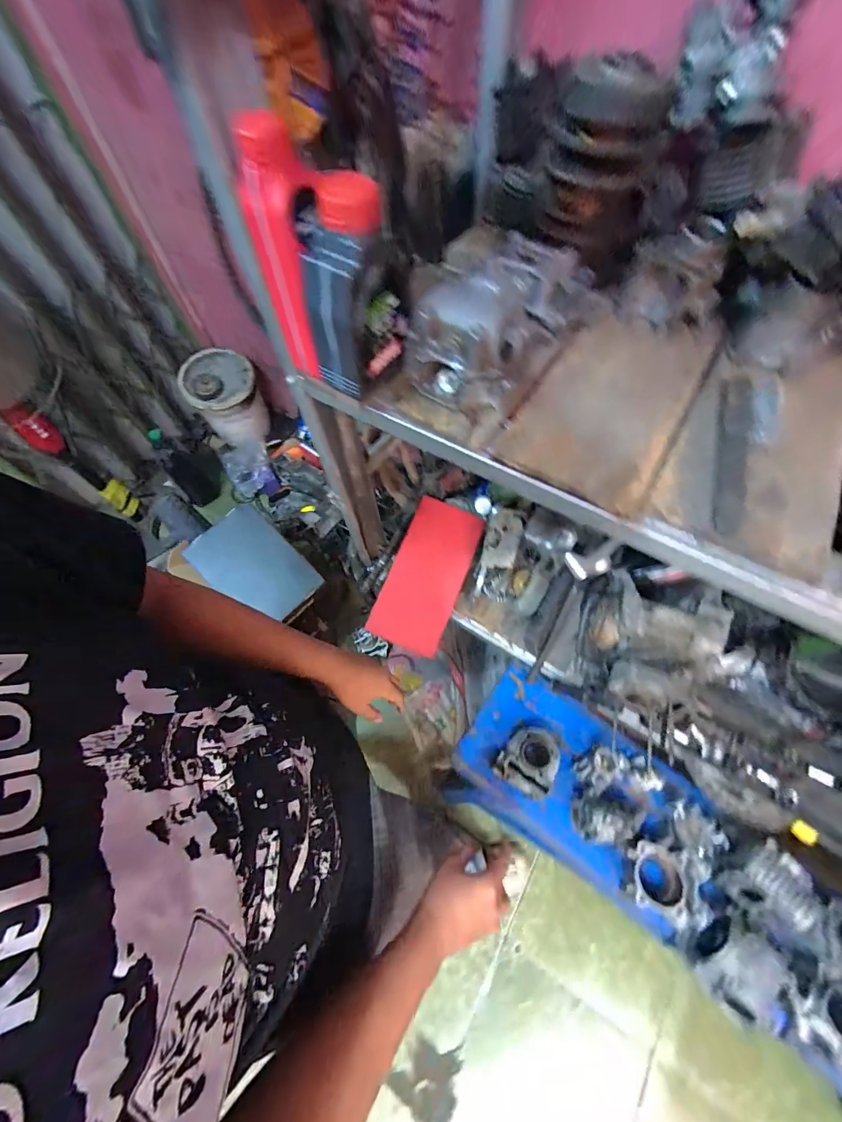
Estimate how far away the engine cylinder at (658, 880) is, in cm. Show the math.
Edges: (639, 841), (685, 918)
Actual size ≈ 16.1 cm
Size in the image = √((685 - 639)² + (918 - 841)²) = 90 px
Focal length ≈ 400 px
Distance from the camera = focal length × actual size / size in the image = 400 × 16.1 / 90 = 71.6 cm
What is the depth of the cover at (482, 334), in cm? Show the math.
Edges: (528, 241), (447, 407)
Actual size ≈ 22.6 cm
Size in the image = √((528 - 447)² + (407 - 241)²) = 185 px
Distance from the camera = focal length × actual size / size in the image = 400 × 22.6 / 185 = 48.9 cm
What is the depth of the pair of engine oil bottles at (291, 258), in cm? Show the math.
Edges: (282, 120), (305, 376)
Actual size ≈ 28.7 cm
Size in the image = √((305 - 282)² + (376 - 120)²) = 257 px
Distance from the camera = focal length × actual size / size in the image = 400 × 28.7 / 257 = 44.7 cm
